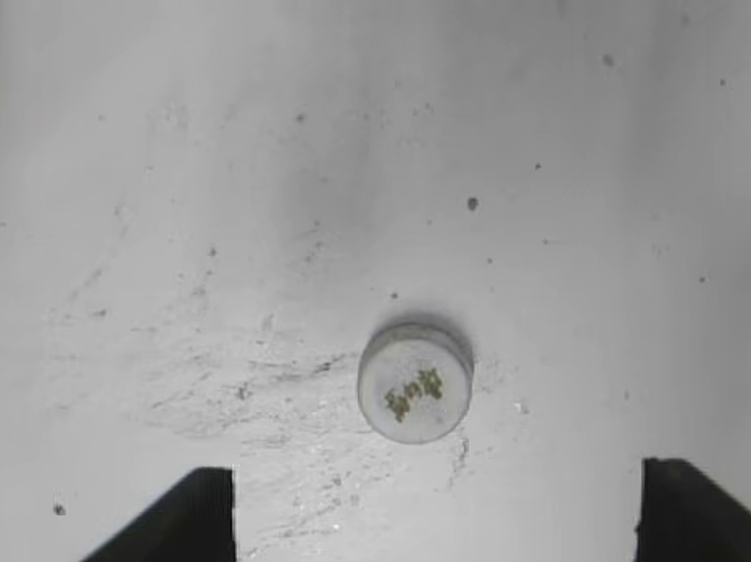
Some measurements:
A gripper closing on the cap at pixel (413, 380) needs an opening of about 2.8cm.
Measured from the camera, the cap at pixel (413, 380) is 19.7cm away.
